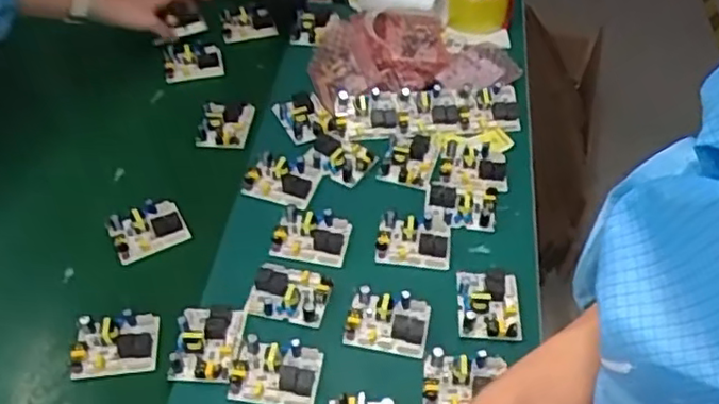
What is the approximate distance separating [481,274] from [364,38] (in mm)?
473

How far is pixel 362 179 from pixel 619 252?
586mm

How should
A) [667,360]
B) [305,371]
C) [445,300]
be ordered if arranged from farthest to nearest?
[445,300] → [305,371] → [667,360]

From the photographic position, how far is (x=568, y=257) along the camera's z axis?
143.8 cm

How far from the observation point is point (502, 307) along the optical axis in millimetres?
740

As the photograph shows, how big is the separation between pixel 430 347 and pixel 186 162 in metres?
0.452

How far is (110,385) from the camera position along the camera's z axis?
0.705 meters

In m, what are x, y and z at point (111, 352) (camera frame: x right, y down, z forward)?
(-0.251, 0.152, 0.719)

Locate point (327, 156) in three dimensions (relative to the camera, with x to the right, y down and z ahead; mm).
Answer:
(-41, -57, 901)

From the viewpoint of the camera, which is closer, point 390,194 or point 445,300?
point 445,300

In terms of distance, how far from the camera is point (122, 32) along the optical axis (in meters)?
1.071

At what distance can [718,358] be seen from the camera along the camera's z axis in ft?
0.873

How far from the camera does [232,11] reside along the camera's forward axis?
1202 mm

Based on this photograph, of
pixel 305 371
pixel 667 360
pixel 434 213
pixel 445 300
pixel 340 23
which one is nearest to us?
pixel 667 360

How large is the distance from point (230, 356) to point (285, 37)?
64.2cm

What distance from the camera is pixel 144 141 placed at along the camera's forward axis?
0.976 meters

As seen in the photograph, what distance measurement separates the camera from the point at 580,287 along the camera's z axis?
453 millimetres

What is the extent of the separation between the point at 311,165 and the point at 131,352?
315 millimetres

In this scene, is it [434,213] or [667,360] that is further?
[434,213]

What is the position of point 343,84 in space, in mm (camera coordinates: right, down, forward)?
(-23, -162, 984)

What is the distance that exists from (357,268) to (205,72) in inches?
18.53

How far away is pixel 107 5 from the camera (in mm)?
1022
